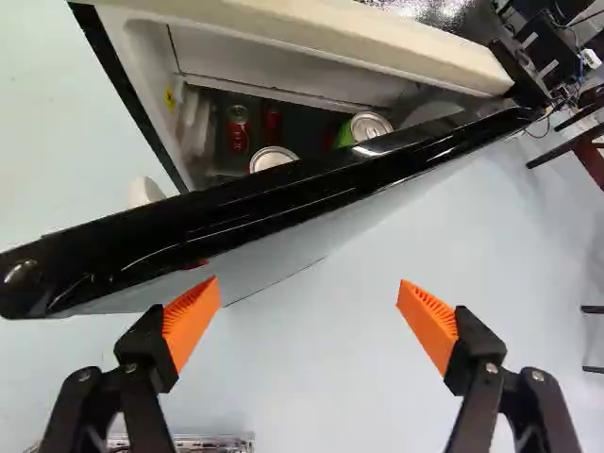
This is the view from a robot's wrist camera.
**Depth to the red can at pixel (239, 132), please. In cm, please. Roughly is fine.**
51 centimetres

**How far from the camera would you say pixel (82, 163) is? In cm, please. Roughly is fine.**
83 centimetres

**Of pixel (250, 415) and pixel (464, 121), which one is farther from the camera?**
pixel (250, 415)

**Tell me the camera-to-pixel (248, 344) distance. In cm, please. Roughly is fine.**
80 centimetres

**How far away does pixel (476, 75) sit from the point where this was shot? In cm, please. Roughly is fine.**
24 centimetres

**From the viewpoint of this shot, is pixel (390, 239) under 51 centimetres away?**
no

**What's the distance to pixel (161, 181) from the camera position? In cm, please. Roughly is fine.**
89 centimetres

